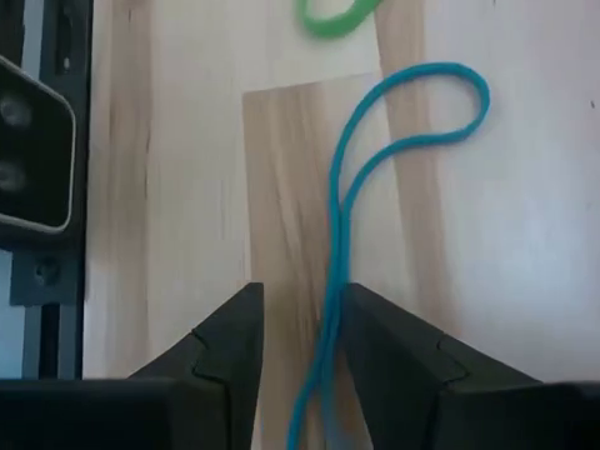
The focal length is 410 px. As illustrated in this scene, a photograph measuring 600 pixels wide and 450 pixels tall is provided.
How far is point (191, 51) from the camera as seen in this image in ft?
0.376

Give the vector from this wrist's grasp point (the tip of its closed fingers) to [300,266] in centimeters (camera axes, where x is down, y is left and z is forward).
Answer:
(-0.9, 0.1, -0.9)

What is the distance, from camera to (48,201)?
10.1cm

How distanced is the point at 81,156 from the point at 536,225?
0.396 ft

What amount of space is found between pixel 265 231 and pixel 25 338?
0.071 meters

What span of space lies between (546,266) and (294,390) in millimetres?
65

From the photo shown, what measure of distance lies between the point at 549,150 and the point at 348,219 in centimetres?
5.0

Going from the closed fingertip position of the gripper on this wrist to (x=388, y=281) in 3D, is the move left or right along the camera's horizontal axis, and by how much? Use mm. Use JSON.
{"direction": "right", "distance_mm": 20}

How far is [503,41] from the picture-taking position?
0.107 m

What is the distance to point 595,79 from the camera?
0.339ft

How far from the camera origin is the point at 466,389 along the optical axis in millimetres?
57

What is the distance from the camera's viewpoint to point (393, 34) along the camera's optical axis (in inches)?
4.37

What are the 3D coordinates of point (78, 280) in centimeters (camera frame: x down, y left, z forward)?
(1.5, 6.0, 10.5)

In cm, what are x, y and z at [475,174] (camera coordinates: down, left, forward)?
(-1.2, -4.2, 10.2)

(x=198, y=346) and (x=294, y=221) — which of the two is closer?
(x=198, y=346)

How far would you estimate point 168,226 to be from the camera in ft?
0.348

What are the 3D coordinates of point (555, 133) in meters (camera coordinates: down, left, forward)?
(-0.022, -0.061, 0.102)

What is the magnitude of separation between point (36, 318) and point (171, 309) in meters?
0.039

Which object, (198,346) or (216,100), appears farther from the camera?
(216,100)

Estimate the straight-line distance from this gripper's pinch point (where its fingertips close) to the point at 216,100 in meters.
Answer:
0.059

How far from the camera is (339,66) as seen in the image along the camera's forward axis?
0.109 metres

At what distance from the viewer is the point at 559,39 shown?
10.6 cm

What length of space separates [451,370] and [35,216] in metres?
0.099

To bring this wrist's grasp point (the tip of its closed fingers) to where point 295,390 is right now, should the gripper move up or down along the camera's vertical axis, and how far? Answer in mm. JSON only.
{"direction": "down", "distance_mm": 20}

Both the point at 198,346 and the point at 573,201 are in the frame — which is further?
the point at 573,201
